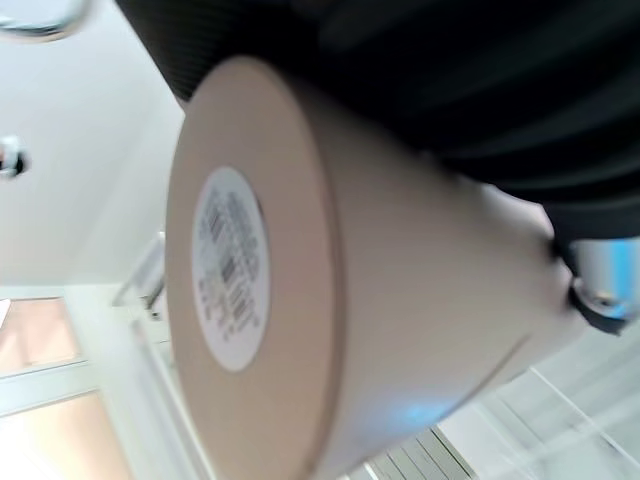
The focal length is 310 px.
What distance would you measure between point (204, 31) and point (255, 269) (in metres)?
0.045

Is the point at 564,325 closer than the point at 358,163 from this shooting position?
No

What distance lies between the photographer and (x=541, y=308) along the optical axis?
9.3cm

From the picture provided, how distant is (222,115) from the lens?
0.065 meters

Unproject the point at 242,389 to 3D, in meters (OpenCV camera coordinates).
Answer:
(-0.017, 0.027, 0.064)

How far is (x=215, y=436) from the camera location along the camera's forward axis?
73 millimetres

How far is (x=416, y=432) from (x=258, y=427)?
3.4cm

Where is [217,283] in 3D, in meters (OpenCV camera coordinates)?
(-0.024, 0.006, 0.069)

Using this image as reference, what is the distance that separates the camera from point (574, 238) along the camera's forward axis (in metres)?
0.082

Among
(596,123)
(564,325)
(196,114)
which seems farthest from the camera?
(564,325)

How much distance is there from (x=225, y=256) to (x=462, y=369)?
2.32 inches

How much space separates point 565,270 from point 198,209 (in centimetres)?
11.1

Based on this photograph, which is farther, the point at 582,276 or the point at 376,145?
the point at 582,276

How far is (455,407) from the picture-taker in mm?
74

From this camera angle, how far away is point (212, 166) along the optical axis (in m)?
0.069

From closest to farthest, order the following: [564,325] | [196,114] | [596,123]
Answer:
[596,123]
[196,114]
[564,325]

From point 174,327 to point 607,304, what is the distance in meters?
0.129

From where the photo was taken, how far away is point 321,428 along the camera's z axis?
0.163 feet

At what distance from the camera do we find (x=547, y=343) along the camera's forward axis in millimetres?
104

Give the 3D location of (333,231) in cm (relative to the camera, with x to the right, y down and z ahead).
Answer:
(0.1, -0.4, 4.9)

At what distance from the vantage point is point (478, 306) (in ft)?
0.234

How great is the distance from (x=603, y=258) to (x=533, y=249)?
0.056 ft

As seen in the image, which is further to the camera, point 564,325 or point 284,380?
point 564,325
